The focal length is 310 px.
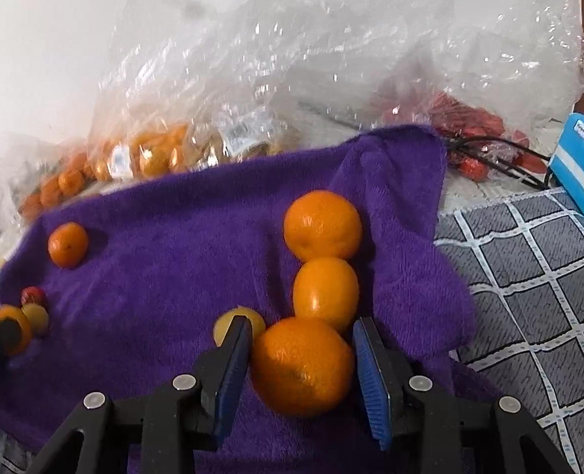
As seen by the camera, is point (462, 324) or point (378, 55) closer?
point (462, 324)

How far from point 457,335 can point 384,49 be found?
0.608 feet

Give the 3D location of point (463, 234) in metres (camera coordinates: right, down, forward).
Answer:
(0.108, -0.002, 0.173)

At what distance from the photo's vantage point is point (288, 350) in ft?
0.33

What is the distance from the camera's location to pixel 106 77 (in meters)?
0.27

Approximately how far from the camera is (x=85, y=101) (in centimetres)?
35.2

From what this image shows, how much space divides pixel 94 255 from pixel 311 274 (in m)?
0.20

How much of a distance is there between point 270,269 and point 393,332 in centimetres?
8.8

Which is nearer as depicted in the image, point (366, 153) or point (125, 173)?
point (366, 153)

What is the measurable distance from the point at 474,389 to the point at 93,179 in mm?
465

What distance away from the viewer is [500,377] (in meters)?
0.10

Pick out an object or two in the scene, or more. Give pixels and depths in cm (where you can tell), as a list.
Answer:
- grey checked cover (546, 317): 11.9 cm
- small yellow fruit (222, 327)

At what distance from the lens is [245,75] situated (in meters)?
0.24

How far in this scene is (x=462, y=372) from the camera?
112 millimetres

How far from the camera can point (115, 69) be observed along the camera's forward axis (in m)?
0.27

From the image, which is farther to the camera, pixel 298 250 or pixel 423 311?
pixel 298 250

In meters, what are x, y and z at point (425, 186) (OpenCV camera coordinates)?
(0.093, -0.036, 0.198)

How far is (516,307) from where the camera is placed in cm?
12.9
